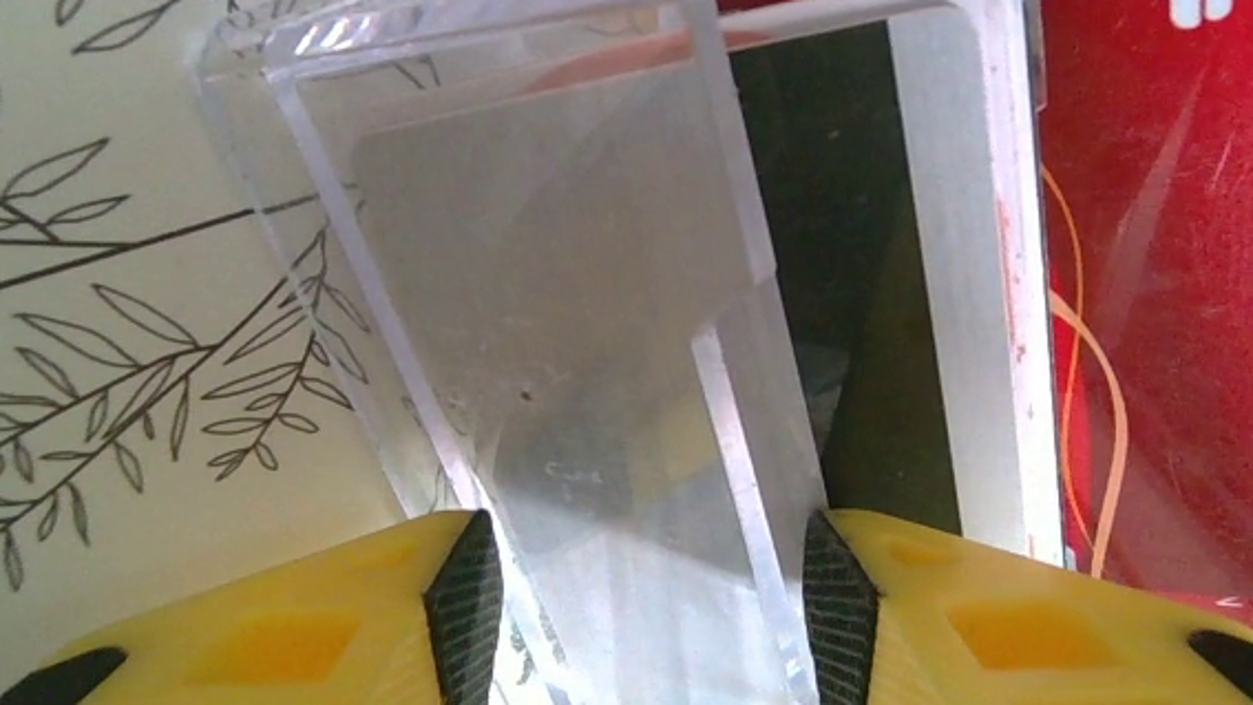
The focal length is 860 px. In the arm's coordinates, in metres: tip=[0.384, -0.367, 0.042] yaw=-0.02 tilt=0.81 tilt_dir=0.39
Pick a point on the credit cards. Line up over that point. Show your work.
Credit cards: at (1183, 255)
Where the gripper would land: (654, 548)
Offset right in the image ≈ 0.039 m
Offset up in the image ≈ 0.032 m
Image right, in the arm's axes = (cos(yaw), sin(yaw)) = (cos(-0.02), sin(-0.02)) = (1.000, -0.020)
Image up, in the arm's axes = (-sin(yaw), cos(yaw)) = (0.020, 1.000)
Move = offset right * image right + offset up * image up = 0.039 * (1.000, -0.020) + 0.032 * (0.020, 1.000) = (0.040, 0.031) m
Goal = tip + move = (0.384, -0.367) + (0.040, 0.031) = (0.424, -0.336) m
Length of the move = sqrt(0.040^2 + 0.031^2) = 0.051 m
Lined up before the move (within 0.02 m)? 0.051 >= 0.02, so no
